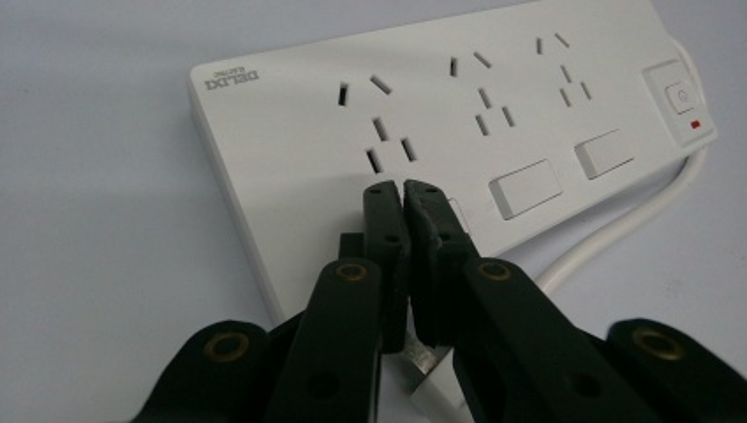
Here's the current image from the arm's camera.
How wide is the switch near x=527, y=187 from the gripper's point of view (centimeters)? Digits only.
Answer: 1.3
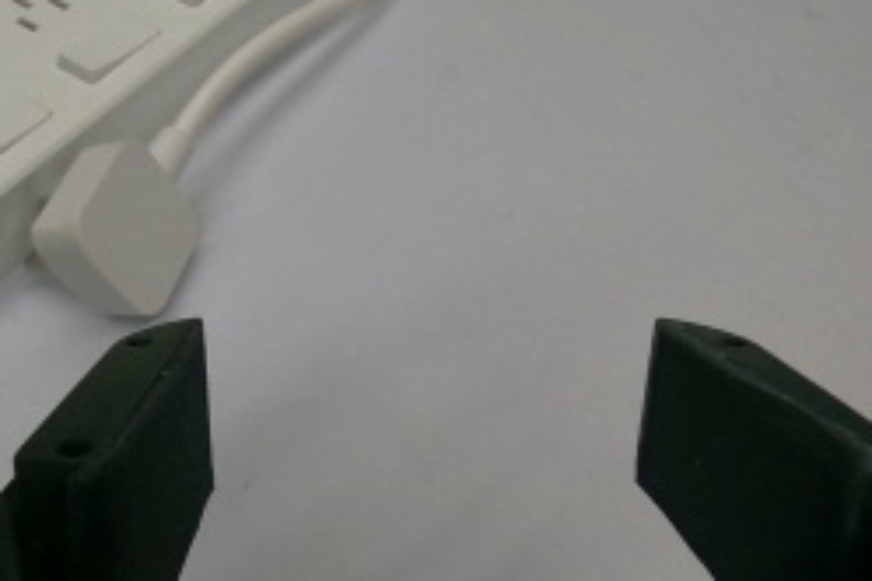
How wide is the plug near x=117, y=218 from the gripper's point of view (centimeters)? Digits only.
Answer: 3.5
